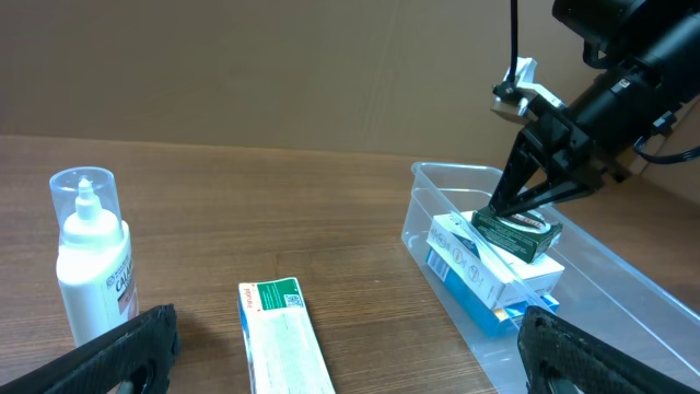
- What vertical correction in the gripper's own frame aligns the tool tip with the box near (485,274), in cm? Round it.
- 13 cm down
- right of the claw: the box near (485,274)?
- Yes
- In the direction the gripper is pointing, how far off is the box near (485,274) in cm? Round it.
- 19 cm
